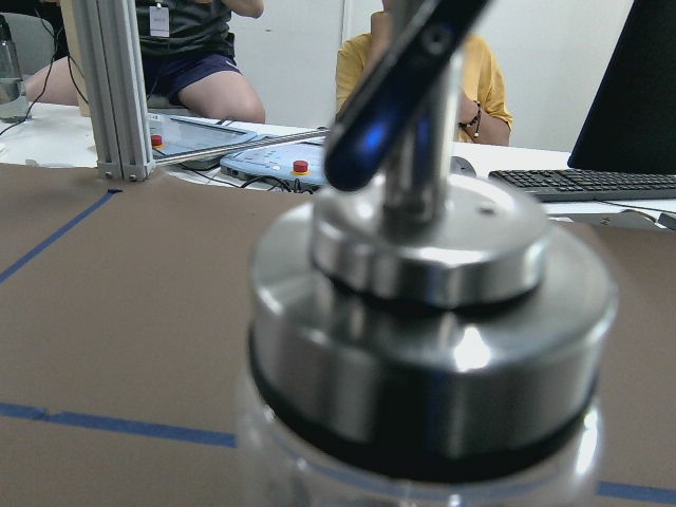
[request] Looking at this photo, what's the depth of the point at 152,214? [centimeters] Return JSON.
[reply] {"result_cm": 57.0}
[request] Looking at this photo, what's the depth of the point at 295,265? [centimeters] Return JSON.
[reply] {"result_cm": 22.9}
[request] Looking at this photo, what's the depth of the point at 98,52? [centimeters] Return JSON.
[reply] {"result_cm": 56.3}
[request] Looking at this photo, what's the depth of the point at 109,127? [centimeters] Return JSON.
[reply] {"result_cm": 60.5}
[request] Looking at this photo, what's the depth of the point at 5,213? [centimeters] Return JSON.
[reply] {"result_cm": 55.1}
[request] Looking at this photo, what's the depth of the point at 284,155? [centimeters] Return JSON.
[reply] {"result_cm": 99.9}
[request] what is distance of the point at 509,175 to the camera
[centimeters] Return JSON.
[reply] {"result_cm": 103.3}
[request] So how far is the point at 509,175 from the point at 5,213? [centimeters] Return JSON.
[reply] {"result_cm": 88.9}
